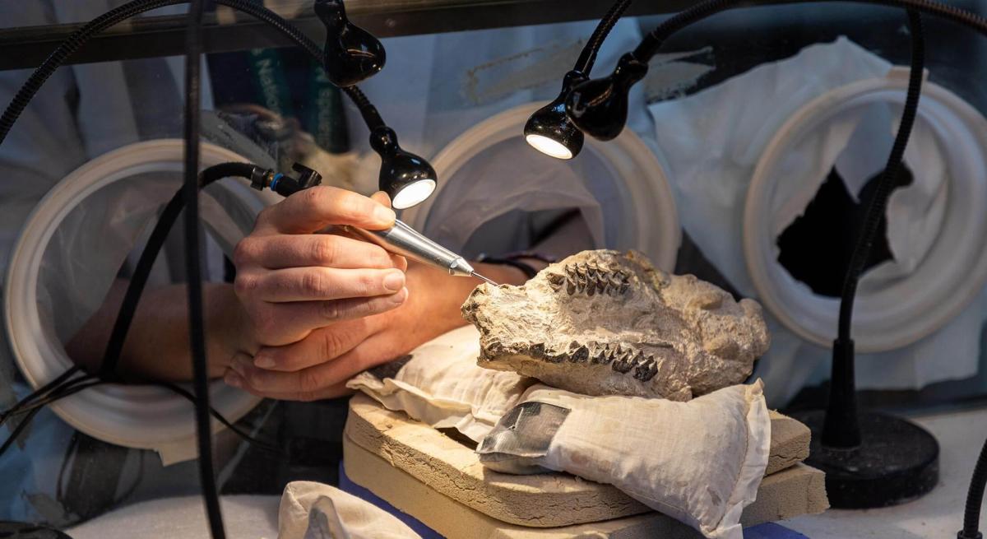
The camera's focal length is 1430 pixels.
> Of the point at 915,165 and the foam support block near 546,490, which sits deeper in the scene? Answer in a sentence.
It's the point at 915,165.
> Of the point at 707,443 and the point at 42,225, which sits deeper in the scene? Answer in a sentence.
It's the point at 42,225.
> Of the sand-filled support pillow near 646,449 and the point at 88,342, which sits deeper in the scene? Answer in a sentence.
It's the point at 88,342.
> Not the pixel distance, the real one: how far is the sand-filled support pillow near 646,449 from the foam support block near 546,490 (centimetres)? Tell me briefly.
About 5.3 cm, straight-line.
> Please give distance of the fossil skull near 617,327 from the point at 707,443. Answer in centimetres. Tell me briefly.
~9.3 cm
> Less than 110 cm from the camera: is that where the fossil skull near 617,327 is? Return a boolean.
True
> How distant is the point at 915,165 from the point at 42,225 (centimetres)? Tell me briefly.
roughly 61.7 cm
